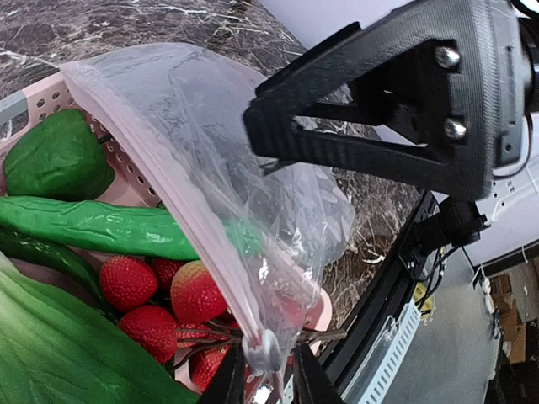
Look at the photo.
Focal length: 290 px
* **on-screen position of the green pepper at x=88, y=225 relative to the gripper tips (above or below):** Above
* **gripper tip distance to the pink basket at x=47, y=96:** 0.23m
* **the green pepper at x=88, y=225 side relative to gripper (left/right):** Left
